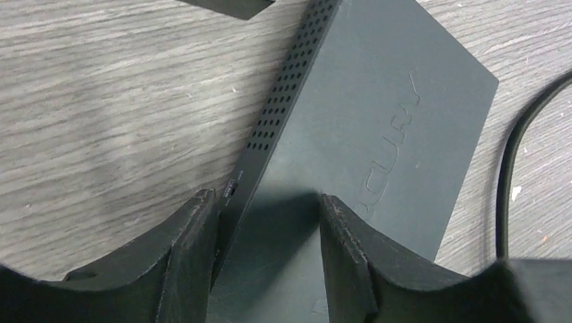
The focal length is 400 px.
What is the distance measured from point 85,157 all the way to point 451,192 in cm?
15.6

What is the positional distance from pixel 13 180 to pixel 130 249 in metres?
0.066

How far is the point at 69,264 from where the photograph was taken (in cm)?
13.7

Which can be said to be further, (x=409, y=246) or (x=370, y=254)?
(x=409, y=246)

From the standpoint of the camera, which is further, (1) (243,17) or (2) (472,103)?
(2) (472,103)

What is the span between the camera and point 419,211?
0.583ft

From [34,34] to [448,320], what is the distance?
0.470 ft

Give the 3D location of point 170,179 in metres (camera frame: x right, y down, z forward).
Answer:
(-0.044, 0.007, 0.151)

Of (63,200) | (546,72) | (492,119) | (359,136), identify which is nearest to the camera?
(63,200)

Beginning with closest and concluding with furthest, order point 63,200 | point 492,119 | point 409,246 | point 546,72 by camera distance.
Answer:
1. point 63,200
2. point 409,246
3. point 492,119
4. point 546,72

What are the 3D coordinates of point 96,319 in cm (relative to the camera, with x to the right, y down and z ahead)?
(-2.3, 2.0, 4.9)

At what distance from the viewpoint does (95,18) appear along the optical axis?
0.136m

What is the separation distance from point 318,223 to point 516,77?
17.4 cm

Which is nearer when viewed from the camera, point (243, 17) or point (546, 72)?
point (243, 17)

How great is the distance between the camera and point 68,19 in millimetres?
132

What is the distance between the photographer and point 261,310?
5.69 inches

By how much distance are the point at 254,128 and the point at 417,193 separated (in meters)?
0.076

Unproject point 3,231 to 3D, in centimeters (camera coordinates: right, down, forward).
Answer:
(-9.2, 2.3, 12.7)

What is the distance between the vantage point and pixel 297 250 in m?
0.148

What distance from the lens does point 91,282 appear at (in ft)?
0.216

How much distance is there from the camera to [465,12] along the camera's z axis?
22.0 centimetres

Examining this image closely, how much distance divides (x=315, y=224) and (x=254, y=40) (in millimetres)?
79

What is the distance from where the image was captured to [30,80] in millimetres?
128
